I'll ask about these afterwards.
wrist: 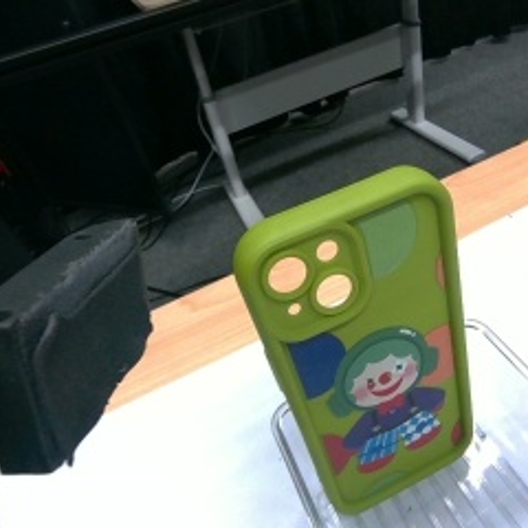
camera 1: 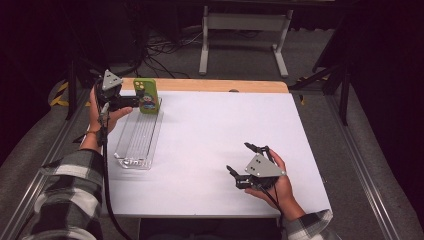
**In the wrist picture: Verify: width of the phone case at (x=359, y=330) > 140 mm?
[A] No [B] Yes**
[A] No

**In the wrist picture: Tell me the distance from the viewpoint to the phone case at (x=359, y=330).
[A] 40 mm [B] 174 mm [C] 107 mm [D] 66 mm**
[B] 174 mm

